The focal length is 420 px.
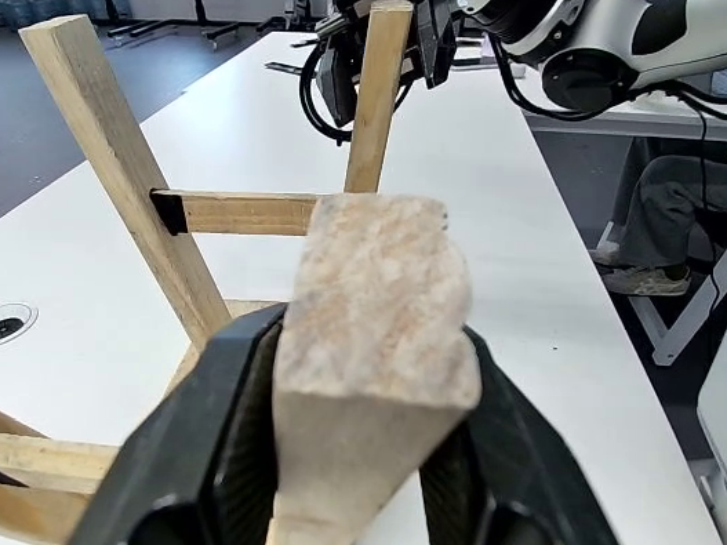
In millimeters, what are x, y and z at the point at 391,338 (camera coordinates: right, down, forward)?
(4, 10, 60)

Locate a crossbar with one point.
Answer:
(251, 214)

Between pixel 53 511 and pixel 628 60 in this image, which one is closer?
pixel 53 511

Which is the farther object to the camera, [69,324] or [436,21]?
[69,324]

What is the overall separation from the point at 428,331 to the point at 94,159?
185 millimetres

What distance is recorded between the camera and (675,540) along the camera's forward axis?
9.79 inches

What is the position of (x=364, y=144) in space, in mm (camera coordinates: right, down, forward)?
(1, -60, 201)

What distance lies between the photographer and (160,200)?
0.205 meters

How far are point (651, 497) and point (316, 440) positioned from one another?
0.308m

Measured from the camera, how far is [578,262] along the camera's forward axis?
473 millimetres

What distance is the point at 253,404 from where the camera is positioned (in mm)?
62

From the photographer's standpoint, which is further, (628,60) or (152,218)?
(628,60)

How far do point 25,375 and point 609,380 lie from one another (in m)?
0.470

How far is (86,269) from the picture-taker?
434 millimetres

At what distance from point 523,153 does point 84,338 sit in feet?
2.198

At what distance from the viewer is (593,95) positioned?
348mm

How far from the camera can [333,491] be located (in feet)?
0.251

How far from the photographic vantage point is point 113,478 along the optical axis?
53 millimetres
